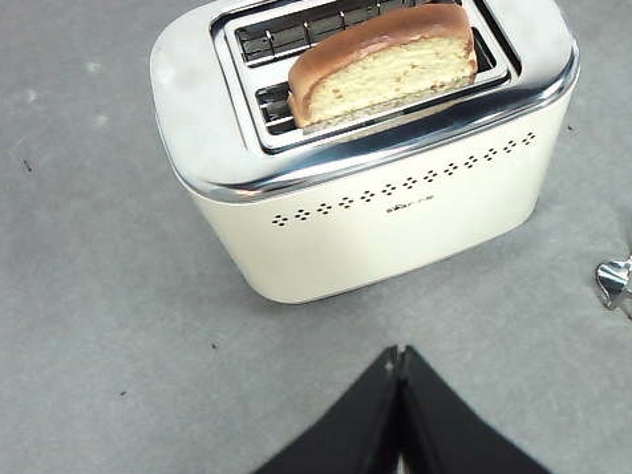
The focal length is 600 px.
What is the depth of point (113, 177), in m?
0.543
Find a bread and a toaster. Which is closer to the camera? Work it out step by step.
Bread: at (405, 56), depth ≈ 31.2 cm
Toaster: at (325, 210), depth ≈ 35.0 cm
Depths: 31.2 < 35.0
Closer: bread
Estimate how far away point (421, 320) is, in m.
0.472
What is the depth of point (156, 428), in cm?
44.3
